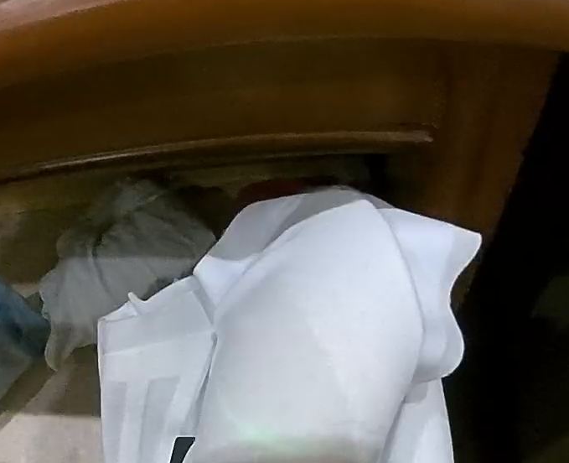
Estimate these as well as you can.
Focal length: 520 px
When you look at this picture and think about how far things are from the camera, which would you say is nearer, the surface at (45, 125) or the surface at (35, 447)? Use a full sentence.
Between the surface at (45, 125) and the surface at (35, 447), the one closer to the camera is the surface at (45, 125).
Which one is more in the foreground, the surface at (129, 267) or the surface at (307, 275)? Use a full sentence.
Looking at the surface at (129, 267) and the surface at (307, 275), the camera sits closer to the surface at (307, 275).
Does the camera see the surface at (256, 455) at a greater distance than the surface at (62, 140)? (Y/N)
N
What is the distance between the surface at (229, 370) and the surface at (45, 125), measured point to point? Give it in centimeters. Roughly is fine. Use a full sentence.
A straight line from the surface at (229, 370) to the surface at (45, 125) would be 9 centimetres long.
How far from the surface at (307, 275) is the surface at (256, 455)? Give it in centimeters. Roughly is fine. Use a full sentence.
The surface at (256, 455) and the surface at (307, 275) are 3 centimetres apart.
